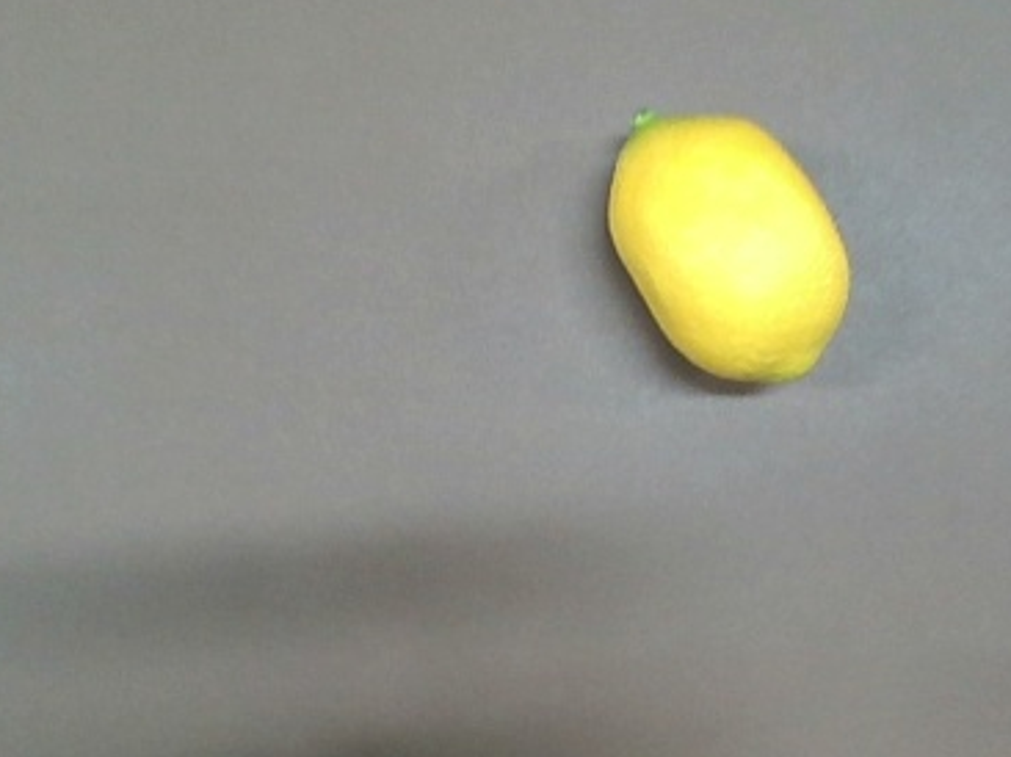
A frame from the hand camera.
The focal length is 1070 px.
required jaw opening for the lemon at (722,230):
2.3 inches
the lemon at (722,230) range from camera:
11.7 inches
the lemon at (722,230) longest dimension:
3.4 inches
